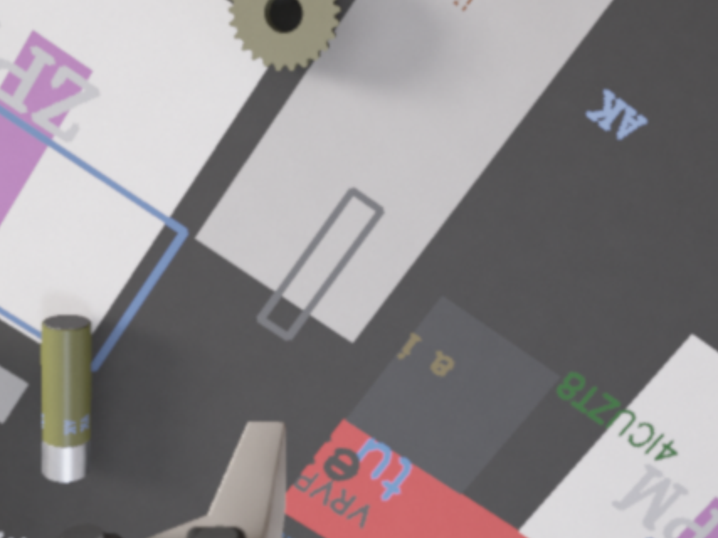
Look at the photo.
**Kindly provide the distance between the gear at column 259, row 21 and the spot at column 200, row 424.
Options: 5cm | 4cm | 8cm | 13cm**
13cm

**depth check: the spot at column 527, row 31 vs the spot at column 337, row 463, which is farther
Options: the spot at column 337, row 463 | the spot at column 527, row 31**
the spot at column 337, row 463

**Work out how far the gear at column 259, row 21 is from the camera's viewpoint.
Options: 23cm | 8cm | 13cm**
23cm

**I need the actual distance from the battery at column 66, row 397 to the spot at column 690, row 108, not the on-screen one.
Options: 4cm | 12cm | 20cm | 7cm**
20cm

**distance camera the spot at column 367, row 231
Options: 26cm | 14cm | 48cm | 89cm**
26cm

